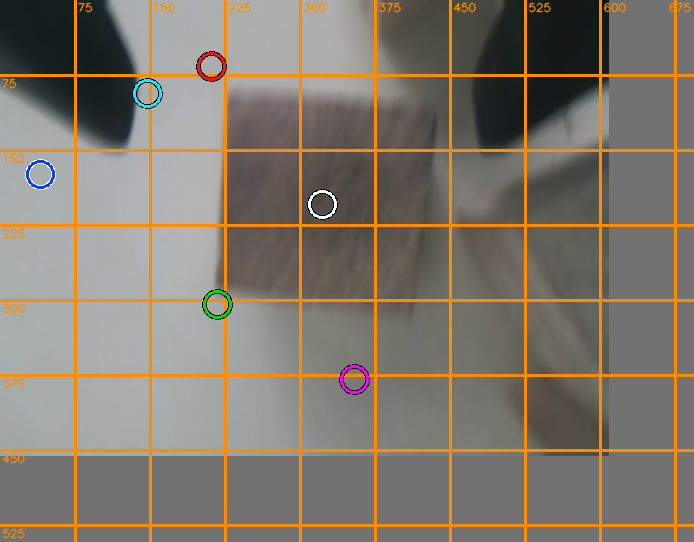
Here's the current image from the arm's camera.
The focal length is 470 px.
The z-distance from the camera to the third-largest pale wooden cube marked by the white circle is 11.3 centimetres.
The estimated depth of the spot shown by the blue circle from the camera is 17.1 centimetres.
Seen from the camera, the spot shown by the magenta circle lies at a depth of 16.4 centimetres.
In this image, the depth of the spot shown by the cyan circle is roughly 16.3 centimetres.
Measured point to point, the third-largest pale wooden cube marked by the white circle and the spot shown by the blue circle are 11.6 centimetres apart.
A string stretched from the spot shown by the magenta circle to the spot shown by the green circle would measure 5.5 centimetres.
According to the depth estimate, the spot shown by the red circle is 15.9 centimetres from the camera.
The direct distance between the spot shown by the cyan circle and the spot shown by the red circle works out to 2.5 centimetres.
